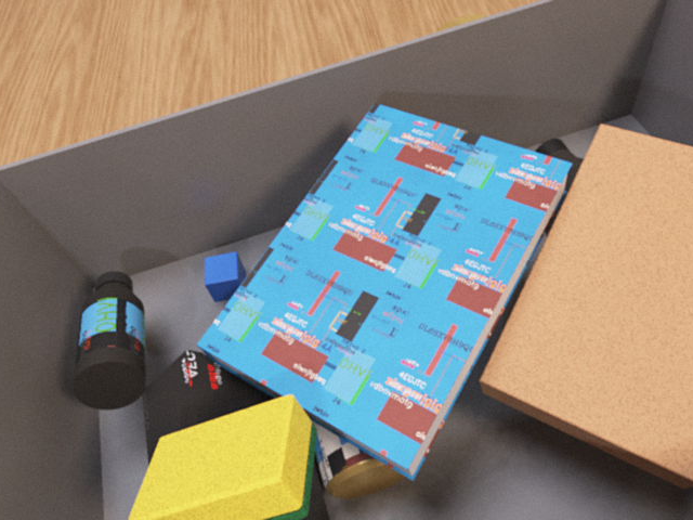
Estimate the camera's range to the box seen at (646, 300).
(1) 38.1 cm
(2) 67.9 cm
(1)
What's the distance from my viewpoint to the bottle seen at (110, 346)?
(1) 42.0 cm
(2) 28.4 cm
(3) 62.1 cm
(1)
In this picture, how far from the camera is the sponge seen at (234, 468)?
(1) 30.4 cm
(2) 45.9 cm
(1)
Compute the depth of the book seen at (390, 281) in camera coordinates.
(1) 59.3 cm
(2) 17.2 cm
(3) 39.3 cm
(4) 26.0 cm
(3)
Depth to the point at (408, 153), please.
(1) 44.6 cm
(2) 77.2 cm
(1)
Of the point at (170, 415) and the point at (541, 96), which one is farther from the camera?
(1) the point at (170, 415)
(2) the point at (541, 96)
(2)
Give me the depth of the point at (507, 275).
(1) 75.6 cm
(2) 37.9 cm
(2)
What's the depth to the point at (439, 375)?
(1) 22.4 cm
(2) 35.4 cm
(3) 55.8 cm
(2)
